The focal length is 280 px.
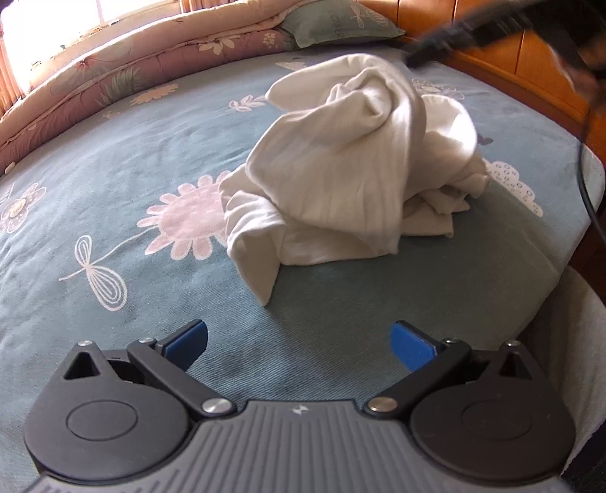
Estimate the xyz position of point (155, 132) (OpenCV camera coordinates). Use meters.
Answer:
(-0.270, -0.230, 0.440)

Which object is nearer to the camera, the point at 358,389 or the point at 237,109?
the point at 358,389

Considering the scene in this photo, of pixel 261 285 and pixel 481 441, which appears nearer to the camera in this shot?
pixel 481 441

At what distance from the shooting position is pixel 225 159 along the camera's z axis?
35.3 cm

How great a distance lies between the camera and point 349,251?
0.235 meters

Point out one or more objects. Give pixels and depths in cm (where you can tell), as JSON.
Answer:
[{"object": "cable", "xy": [579, 175]}, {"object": "crumpled white garment", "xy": [341, 167], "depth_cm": 18.1}, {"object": "rolled pink quilt", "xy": [132, 57], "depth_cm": 61.2}, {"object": "green pillow", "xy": [341, 22], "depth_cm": 71.2}, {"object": "teal flowered bedspread", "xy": [113, 170], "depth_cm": 36.6}, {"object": "wooden headboard", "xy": [530, 64]}]

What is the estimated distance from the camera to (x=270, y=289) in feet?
0.707

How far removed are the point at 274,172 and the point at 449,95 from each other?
1.858 ft

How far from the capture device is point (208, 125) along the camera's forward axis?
43.1 cm

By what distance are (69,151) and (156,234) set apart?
497 millimetres

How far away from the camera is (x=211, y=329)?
20.3 cm

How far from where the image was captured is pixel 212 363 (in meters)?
0.186

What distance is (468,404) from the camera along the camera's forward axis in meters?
0.053

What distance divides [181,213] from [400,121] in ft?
0.770

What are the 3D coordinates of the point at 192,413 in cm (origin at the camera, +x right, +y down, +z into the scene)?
(-2.7, 4.0, 6.0)

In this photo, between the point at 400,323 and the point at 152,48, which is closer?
the point at 400,323

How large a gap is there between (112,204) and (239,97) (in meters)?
0.341

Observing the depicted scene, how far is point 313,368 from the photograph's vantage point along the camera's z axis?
0.605ft
